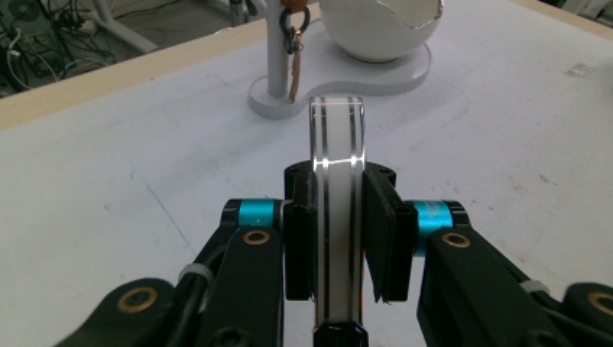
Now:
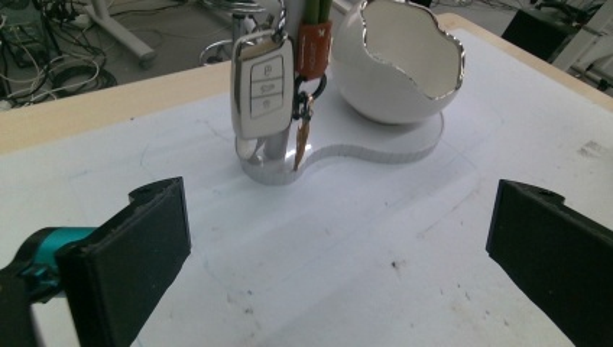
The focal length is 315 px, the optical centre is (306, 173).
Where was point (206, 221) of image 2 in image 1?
[224, 149]
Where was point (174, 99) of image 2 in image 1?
[185, 63]
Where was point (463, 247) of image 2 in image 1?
[451, 155]
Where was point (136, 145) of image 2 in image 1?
[158, 98]
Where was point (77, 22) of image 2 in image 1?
[84, 29]
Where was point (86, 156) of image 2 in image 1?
[118, 109]
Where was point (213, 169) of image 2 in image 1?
[226, 111]
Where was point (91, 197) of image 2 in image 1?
[128, 138]
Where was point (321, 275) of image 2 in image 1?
hidden
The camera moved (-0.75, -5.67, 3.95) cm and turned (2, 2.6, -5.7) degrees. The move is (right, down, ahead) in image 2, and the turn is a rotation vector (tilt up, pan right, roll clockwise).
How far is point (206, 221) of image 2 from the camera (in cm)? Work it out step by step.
In image 1: (224, 149)
Lens distortion: small
Without the rotation = (224, 149) rotated by (-2, -2.6, 5.7) degrees = (211, 151)
Disparity in y = 151 - 221 = -70 px
Pixels from centre = 151 - 173 = -22 px
Depth = (focal length × move down - pixels from centre × move ahead) / disparity = (315 × (-5.67) - (-22) × 3.95) / (-70) = (-1786.05 - (-86.9)) / (-70) = -1699.15 / (-70) = 24.3 cm
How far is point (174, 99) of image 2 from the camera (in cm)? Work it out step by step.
In image 1: (185, 63)
Lens distortion: small
Without the rotation = (185, 63) rotated by (-2, -2.6, 5.7) degrees = (181, 61)
Disparity in y = 61 - 99 = -38 px
Pixels from centre = 61 - 173 = -112 px
Depth = (focal length × move down - pixels from centre × move ahead) / disparity = (315 × (-5.67) - (-112) × 3.95) / (-38) = (-1786.05 - (-442.4)) / (-38) = -1343.65 / (-38) = 35.4 cm
